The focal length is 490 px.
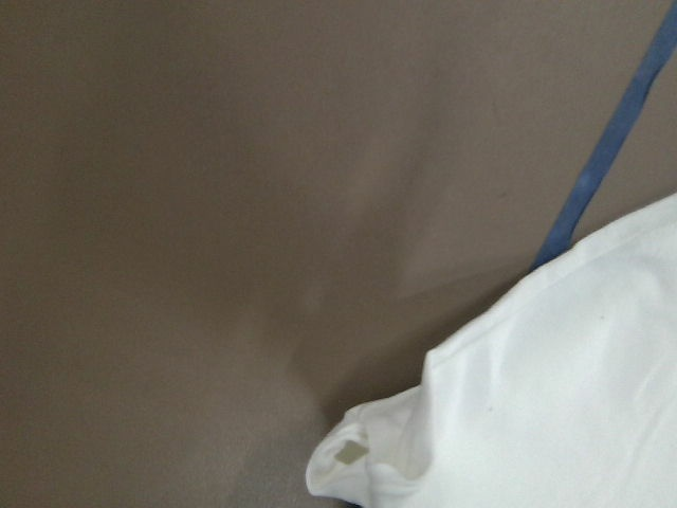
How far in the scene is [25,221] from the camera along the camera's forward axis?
14.9cm

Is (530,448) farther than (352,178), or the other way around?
(530,448)

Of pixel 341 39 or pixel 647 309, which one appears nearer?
pixel 341 39

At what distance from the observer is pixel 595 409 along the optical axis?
20.0 cm

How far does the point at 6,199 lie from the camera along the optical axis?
14.7 cm

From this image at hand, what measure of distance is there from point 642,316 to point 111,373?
0.20m

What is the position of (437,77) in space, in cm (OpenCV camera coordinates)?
(3.3, -6.1, 16.7)

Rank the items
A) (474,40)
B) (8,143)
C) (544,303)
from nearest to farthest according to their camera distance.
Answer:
(8,143)
(474,40)
(544,303)

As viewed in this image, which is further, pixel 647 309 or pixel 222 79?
pixel 647 309

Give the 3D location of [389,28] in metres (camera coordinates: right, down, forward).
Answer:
(0.017, -0.075, 0.161)

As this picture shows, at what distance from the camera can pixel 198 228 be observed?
160mm

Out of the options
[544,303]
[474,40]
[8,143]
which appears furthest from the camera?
[544,303]

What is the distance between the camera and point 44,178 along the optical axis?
148 mm

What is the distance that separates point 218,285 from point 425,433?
9.2 centimetres

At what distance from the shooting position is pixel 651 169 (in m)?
0.19

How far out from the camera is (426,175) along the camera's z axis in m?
0.17

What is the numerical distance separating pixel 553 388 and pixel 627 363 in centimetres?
3.4

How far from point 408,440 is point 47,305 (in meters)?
0.13

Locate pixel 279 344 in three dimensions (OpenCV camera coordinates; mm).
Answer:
(-21, 31, 173)

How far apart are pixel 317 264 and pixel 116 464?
9.8cm

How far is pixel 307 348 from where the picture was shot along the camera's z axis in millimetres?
175

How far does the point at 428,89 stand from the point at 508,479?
15.4 cm

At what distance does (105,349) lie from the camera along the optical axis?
0.16 m
